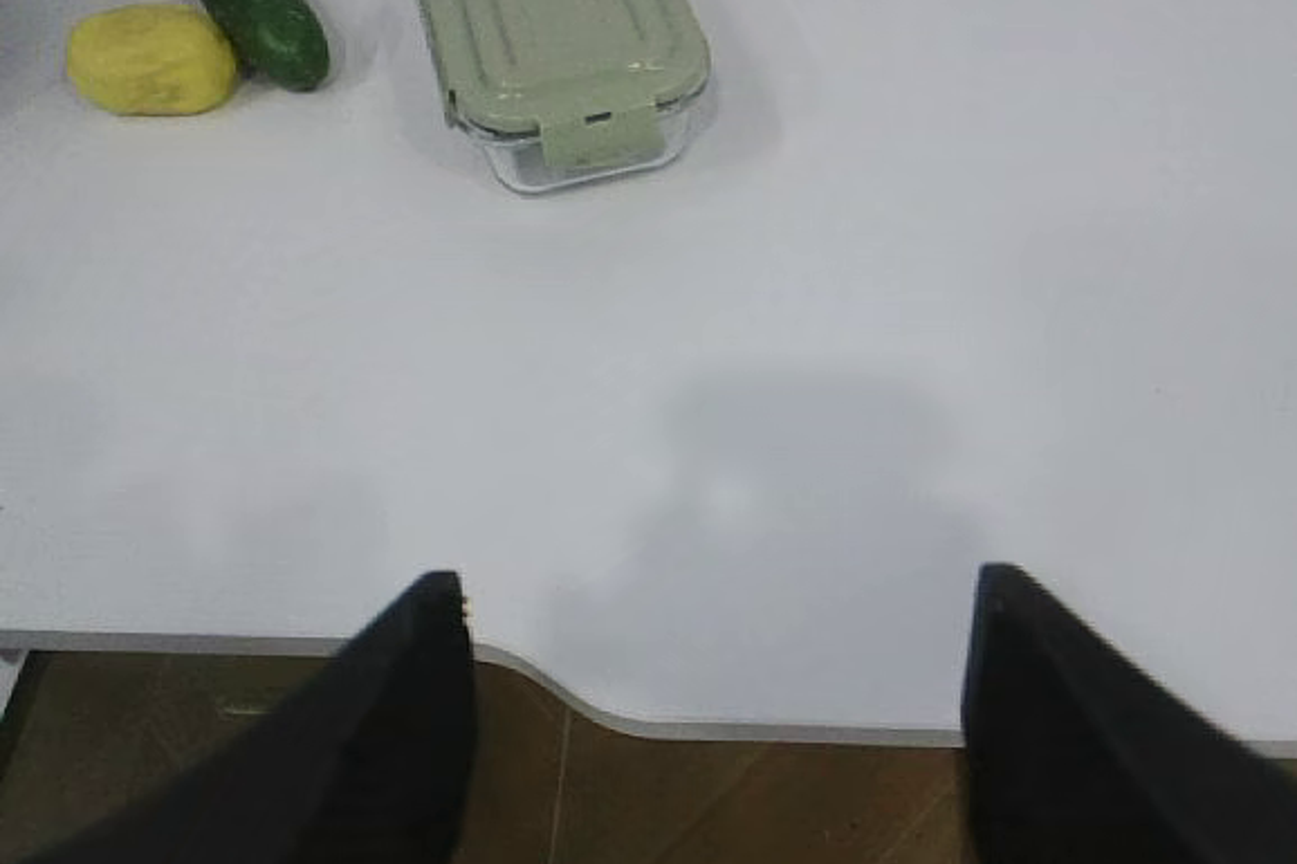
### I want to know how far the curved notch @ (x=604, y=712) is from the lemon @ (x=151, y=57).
Just about 345 mm.

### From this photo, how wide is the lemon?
Around 46 mm across.

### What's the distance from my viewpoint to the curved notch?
The camera is 342 mm from the curved notch.

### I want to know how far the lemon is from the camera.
It's 472 mm away.

